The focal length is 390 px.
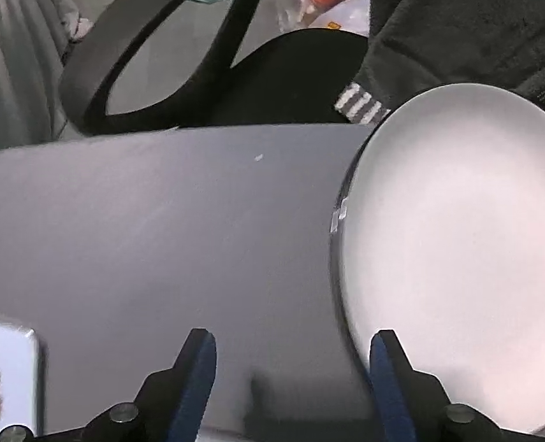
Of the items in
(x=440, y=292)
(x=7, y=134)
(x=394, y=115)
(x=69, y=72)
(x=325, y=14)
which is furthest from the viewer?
(x=325, y=14)

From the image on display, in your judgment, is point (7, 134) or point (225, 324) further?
point (7, 134)

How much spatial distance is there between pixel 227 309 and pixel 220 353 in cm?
2.1

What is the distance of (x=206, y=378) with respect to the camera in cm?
10.2

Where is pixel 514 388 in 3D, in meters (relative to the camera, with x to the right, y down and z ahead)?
(0.122, 0.084, 0.158)

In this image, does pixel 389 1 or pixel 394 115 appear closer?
pixel 394 115

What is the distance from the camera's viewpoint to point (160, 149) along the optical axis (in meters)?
0.187

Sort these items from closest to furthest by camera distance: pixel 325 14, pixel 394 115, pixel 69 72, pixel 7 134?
1. pixel 394 115
2. pixel 69 72
3. pixel 7 134
4. pixel 325 14

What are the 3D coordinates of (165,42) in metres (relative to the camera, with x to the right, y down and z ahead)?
(-0.294, -0.484, 0.960)

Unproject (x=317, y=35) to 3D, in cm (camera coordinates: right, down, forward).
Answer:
(5.5, -24.0, 46.5)

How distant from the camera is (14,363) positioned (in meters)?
0.150

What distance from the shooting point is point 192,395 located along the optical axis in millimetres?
90

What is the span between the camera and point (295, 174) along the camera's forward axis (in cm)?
19.1

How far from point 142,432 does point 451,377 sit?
0.494 ft

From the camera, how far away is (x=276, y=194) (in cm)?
18.8

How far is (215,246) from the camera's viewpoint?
7.07 inches

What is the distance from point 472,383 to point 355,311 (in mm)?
81

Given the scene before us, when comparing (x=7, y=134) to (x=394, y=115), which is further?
(x=7, y=134)

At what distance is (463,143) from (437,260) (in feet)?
0.201

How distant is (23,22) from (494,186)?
0.910m

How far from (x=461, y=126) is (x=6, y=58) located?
81.6 centimetres

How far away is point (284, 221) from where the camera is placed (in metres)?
0.186

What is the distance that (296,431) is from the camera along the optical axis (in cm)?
16.5
